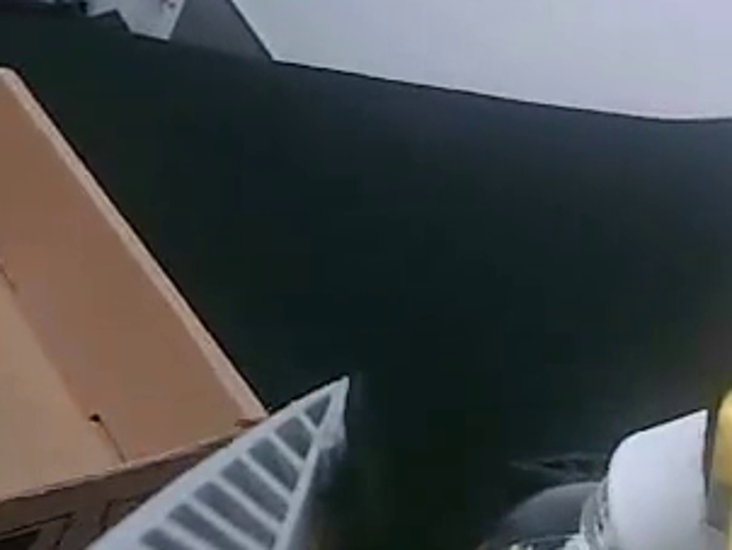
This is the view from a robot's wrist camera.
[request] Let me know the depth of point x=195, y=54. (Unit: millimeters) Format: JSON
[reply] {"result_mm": 535}
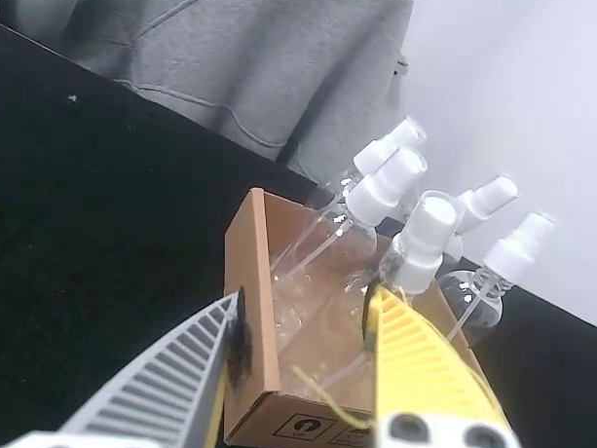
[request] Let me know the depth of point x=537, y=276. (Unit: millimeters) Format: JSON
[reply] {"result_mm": 1018}
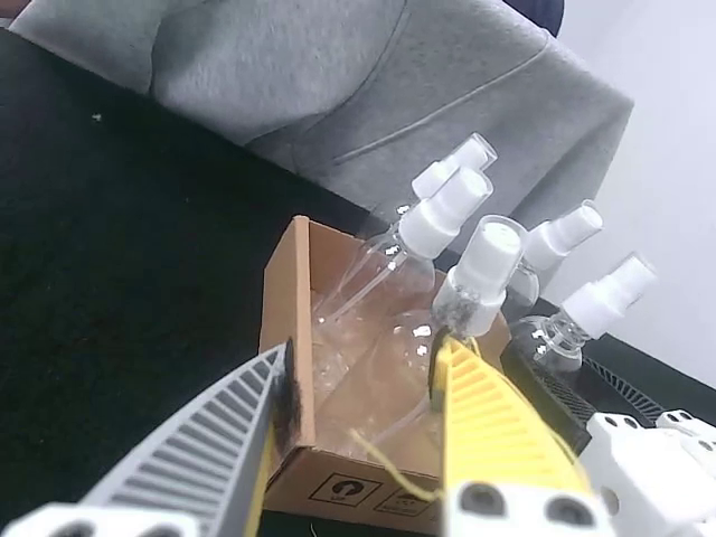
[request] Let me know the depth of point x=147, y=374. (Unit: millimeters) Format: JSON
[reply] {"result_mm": 237}
